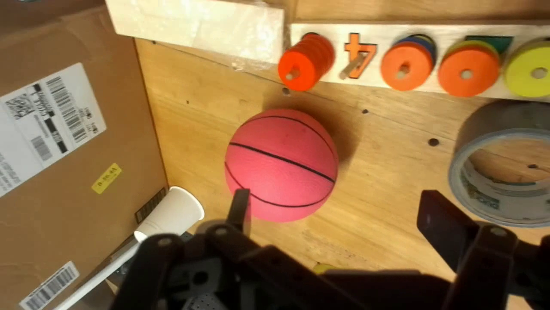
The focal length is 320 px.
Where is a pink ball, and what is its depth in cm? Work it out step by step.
Position in the image: (281, 156)
Endpoints: (244, 123), (320, 206)
Span in pixels = sqrt((320 - 244)**2 + (206 - 123)**2) = 113 px
True span ~ 11.2 cm
Distance from the camera = focal length * true span / span in pixels = 320 * 11.2 / 113 = 31.7 cm
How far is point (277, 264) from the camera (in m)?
0.091
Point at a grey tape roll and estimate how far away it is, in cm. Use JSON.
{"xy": [510, 203], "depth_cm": 26.3}
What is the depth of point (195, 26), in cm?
33.0
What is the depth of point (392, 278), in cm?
9.5
